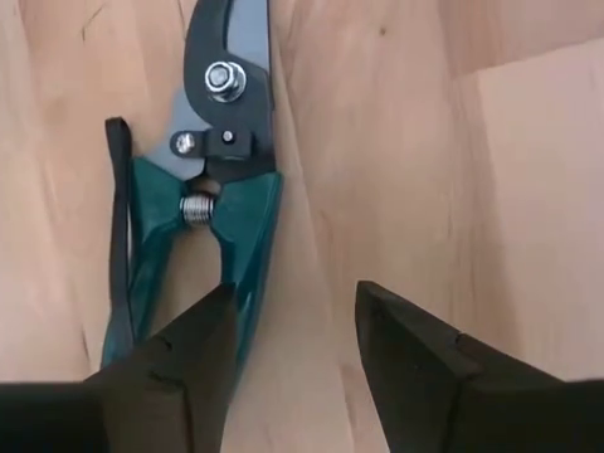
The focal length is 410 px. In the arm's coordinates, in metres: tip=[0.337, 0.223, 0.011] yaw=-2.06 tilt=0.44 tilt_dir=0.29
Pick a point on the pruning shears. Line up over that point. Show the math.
Pruning shears: at (215, 165)
Going straight down, the gripper lands at: (312, 284)
Error right in the image ≈ -0.028 m
Error up in the image ≈ 0.036 m
Image right, in the arm's axes = (cos(yaw), sin(yaw)) = (cos(-2.06), sin(-2.06)) = (-0.470, -0.883)
Image up, in the arm's axes = (-sin(yaw), cos(yaw)) = (0.883, -0.470)
Move = error right * image right + error up * image up = -0.028 * (-0.470, -0.883) + 0.036 * (0.883, -0.470) = (0.045, 0.008) m
New position = tip + move = (0.337, 0.223) + (0.045, 0.008) = (0.382, 0.231) m
Distance to move = sqrt(0.045^2 + 0.008^2) = 0.046 m
Already lined up (within 0.02 m)? 0.046 >= 0.02, so no
